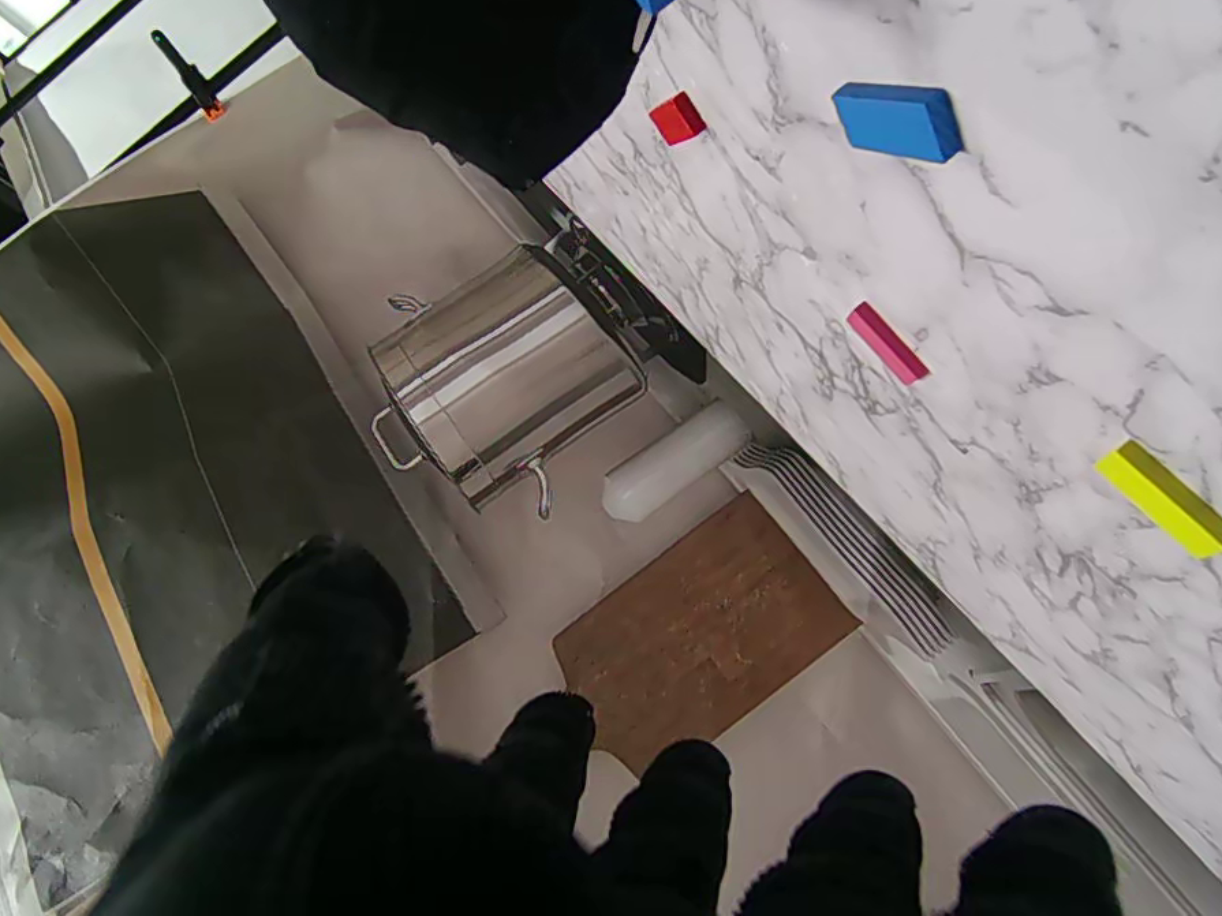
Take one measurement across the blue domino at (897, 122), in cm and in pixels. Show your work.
Actual size ≈ 2.0 cm
Opposite edges: (896, 155), (900, 87)
Size in the image = √((900 − 896)² + (155 − 87)²) = 68 px
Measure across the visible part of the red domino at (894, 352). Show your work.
Actual size ≈ 4.4 cm
Opposite edges: (855, 308), (918, 378)
Size in the image = √((918 − 855)² + (378 − 308)²) = 94 px
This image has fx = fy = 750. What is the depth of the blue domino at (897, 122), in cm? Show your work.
Depth = focal length × actual size / size in the image = 750 × 2.0 / 68 = 22.1 cm
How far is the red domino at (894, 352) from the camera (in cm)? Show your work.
Depth = focal length × actual size / size in the image = 750 × 4.4 / 94 = 35.1 cm
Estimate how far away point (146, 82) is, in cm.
238.5
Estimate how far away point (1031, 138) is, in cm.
18.8
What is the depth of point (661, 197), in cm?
50.1
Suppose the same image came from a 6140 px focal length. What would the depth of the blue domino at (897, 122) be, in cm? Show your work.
Depth = focal length × actual size / size in the image = 6140 × 2.0 / 68 = 180.6 cm
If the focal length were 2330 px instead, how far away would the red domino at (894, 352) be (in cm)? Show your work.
Depth = focal length × actual size / size in the image = 2330 × 4.4 / 94 = 109.1 cm
